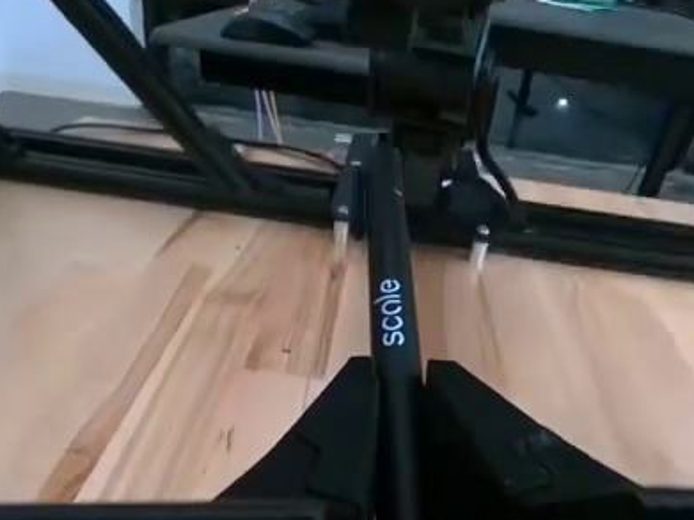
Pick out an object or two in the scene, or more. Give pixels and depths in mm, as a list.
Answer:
- thin dark pen [386, 309]: 113 mm

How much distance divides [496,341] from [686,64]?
1.760 ft

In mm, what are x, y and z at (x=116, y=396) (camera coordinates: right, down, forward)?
(-112, 66, 277)

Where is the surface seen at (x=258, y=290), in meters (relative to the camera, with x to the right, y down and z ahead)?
(-0.057, 0.020, 0.374)

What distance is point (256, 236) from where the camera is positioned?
0.44 meters

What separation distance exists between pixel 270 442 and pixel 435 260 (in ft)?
0.72

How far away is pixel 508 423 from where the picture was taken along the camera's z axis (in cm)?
7.6

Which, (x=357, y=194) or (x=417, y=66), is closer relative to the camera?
(x=417, y=66)

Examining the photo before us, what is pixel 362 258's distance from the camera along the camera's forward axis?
42.8 cm

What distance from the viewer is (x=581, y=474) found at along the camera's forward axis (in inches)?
2.46

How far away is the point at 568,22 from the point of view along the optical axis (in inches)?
28.62

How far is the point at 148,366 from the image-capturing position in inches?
11.75

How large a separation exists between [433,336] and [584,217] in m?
0.23

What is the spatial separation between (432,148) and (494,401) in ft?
1.18

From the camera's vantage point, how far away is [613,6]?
909mm

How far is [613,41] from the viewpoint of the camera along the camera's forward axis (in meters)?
0.69

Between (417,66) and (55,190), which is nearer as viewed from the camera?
(417,66)

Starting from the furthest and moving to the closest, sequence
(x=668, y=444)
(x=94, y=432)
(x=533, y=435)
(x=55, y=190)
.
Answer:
1. (x=55, y=190)
2. (x=668, y=444)
3. (x=94, y=432)
4. (x=533, y=435)
